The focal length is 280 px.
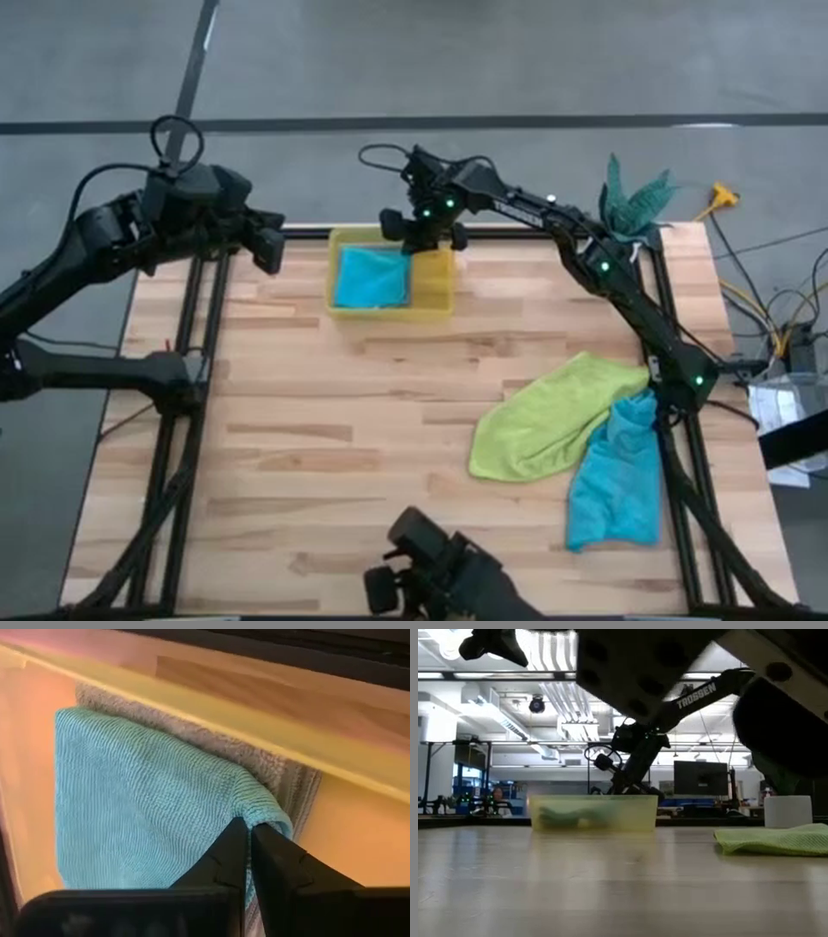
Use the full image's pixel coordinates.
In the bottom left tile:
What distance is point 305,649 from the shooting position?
102 millimetres

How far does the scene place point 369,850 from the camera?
0.390 ft

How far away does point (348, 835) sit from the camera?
123 millimetres

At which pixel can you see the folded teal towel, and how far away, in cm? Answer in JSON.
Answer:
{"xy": [139, 804], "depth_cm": 14.6}

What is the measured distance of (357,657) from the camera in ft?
0.30

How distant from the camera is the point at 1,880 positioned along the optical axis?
0.45 metres

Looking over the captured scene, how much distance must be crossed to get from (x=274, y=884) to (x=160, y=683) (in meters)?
0.13

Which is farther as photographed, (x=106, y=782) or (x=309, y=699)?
(x=106, y=782)

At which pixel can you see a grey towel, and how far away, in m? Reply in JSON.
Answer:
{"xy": [284, 776], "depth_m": 0.114}

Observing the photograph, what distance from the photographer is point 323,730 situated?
0.12 m

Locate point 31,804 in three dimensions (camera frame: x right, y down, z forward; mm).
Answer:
(-197, 24, 332)

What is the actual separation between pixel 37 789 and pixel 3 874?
8.88 inches

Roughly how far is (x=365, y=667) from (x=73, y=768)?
0.526 feet

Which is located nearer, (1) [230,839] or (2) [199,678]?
(1) [230,839]

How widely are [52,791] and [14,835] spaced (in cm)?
16.1

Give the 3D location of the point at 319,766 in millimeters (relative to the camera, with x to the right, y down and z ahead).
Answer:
(48, -7, 113)

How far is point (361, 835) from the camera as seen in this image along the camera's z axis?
119mm

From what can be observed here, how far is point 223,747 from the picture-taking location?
125mm

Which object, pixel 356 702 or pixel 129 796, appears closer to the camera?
pixel 356 702
